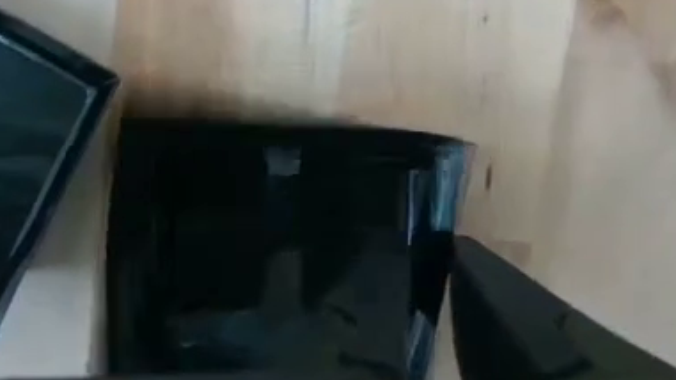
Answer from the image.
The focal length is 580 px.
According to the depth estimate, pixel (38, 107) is 0.126 metres from the camera.
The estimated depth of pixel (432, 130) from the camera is 0.127 metres.
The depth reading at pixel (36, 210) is 0.130 metres.
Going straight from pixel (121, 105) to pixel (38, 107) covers 0.016 metres.
